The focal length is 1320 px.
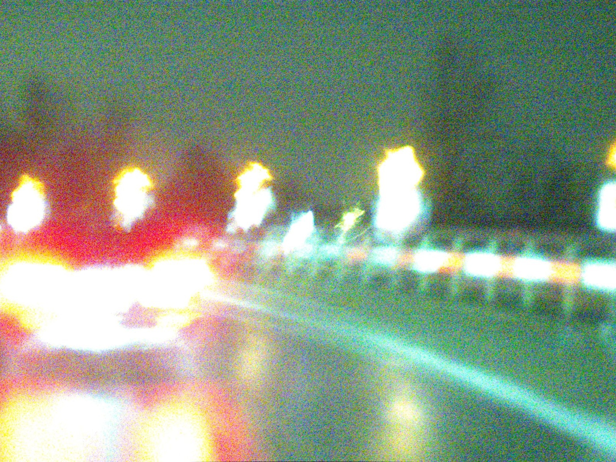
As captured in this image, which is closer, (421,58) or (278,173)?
(421,58)

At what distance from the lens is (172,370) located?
35.9ft

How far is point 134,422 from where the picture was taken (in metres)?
10.5

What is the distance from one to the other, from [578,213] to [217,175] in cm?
2327

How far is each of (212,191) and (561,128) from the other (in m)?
16.1

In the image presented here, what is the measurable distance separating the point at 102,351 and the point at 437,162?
14.4m

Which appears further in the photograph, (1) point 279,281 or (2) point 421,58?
(1) point 279,281

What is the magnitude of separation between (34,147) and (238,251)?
16116 millimetres

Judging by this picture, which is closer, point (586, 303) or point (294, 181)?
point (586, 303)

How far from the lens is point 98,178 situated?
1534 inches

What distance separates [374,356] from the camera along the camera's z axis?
1562 cm

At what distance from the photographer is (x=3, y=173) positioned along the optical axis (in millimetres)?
45468

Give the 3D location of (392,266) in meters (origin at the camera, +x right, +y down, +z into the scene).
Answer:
(1.56, 0.66, 24.52)

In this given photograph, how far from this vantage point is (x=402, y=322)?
24540 millimetres

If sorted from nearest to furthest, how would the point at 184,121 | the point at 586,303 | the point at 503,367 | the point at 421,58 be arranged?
the point at 503,367
the point at 586,303
the point at 421,58
the point at 184,121

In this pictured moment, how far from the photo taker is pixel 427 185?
24.5 meters

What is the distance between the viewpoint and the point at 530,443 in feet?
32.5

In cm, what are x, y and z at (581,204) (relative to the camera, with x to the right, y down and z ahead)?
(353, -34, 1702)

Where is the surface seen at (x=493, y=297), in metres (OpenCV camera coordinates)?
(2.80, 0.99, 19.89)

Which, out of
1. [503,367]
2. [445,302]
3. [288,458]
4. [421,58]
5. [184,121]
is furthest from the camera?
[184,121]

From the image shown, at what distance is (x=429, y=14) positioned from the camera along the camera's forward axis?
24.3 metres

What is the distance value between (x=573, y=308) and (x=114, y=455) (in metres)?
8.33

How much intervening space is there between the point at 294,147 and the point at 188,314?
20969mm
